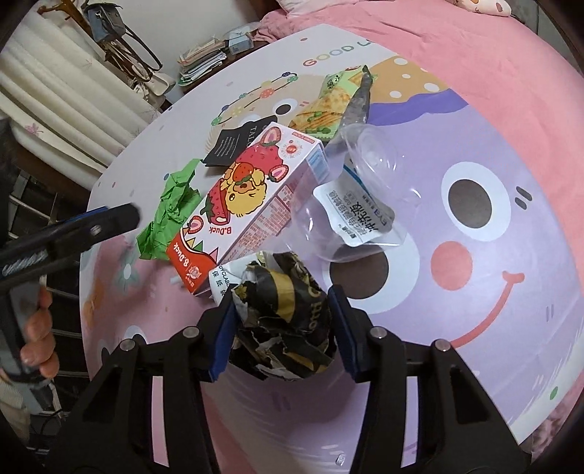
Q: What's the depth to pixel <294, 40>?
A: It's roughly 30.1 centimetres from the lens.
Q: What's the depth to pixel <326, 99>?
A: It's roughly 16.3 centimetres from the lens.
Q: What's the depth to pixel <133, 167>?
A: It's roughly 32.9 centimetres from the lens.
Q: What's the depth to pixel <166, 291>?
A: It's roughly 20.0 centimetres from the lens.
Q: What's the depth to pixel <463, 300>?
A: It's roughly 10.9 centimetres from the lens.
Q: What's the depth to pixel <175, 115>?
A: It's roughly 33.4 centimetres from the lens.
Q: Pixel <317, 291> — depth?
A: Approximately 10.0 centimetres.
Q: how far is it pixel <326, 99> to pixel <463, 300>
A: They're about 18.4 centimetres apart.
